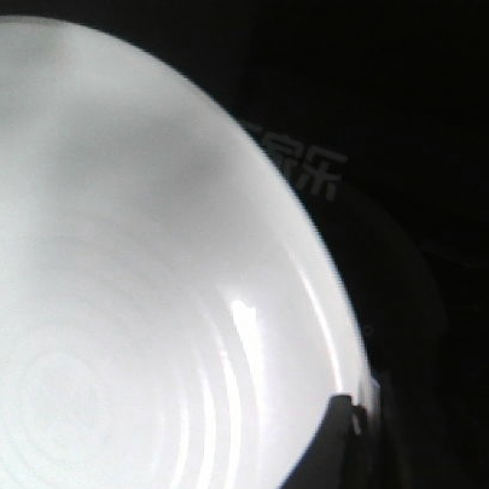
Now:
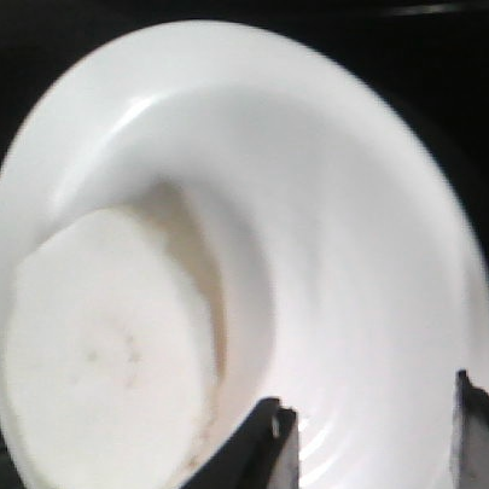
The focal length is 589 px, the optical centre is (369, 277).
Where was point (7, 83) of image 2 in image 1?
out of view
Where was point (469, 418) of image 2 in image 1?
on the gripper
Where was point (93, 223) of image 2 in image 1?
out of view
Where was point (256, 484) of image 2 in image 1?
on the gripper
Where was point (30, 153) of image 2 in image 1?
out of view
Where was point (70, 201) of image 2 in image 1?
out of view
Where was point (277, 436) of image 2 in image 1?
on the gripper
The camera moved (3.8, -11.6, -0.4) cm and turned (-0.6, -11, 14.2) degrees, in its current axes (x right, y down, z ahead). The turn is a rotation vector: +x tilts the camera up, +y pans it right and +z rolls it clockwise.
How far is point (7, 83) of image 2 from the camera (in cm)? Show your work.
Same point in image 1: out of view, so can't triangulate
Estimated depth ≈ 22.5 cm
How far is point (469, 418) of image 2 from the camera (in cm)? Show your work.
Same point in image 1: it moves with the camera, so can't triangulate
Estimated depth ≈ 10.0 cm
